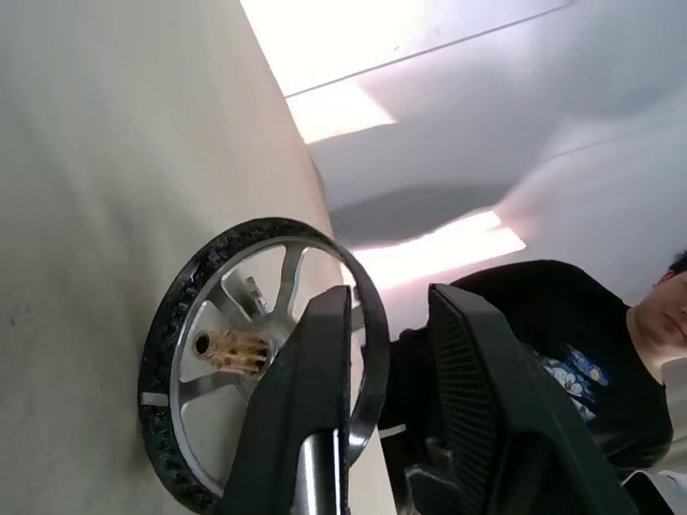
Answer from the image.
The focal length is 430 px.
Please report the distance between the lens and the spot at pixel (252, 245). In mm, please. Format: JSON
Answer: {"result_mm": 129}
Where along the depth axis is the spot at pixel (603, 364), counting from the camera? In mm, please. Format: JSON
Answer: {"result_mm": 877}
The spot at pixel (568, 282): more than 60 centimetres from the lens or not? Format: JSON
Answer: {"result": true}
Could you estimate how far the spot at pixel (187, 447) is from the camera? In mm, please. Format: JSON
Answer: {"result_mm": 125}
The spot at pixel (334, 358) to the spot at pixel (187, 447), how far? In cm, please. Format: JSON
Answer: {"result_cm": 8.3}
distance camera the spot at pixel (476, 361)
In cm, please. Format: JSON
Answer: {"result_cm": 6.9}
